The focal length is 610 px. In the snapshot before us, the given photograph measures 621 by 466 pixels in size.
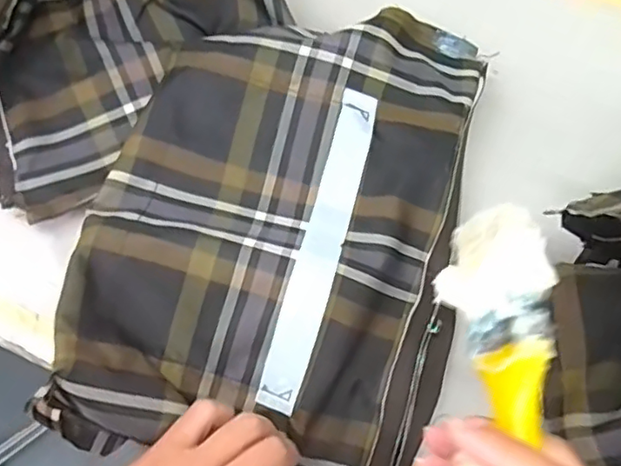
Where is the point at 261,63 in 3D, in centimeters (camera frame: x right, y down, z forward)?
(-3.2, -11.0, 39.3)

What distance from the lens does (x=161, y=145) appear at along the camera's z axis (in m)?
0.387

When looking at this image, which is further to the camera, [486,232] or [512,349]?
[486,232]

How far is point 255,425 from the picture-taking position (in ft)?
1.074

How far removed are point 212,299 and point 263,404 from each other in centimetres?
6.9

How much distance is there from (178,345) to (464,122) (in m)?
0.231

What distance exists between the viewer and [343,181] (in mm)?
387

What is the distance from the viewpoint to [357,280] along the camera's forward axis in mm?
364

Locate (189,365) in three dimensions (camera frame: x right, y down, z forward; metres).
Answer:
(-0.072, 0.079, 0.362)

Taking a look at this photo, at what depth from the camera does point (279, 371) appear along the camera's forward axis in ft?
1.167

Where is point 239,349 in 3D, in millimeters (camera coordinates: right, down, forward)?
(-42, 70, 362)

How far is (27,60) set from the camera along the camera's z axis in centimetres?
42.0

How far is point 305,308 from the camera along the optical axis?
353 millimetres

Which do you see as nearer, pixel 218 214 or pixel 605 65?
pixel 218 214

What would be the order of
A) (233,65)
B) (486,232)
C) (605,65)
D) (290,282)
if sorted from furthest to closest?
(605,65)
(233,65)
(290,282)
(486,232)

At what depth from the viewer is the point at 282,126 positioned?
394 millimetres

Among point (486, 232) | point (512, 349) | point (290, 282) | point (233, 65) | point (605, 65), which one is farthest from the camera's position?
point (605, 65)

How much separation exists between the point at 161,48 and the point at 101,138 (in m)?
0.075

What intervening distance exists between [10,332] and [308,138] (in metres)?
0.234

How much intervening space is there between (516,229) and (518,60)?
0.791ft

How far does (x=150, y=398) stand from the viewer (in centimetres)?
33.8

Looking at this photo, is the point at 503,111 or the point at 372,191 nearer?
the point at 372,191

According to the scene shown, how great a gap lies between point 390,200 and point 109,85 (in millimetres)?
208
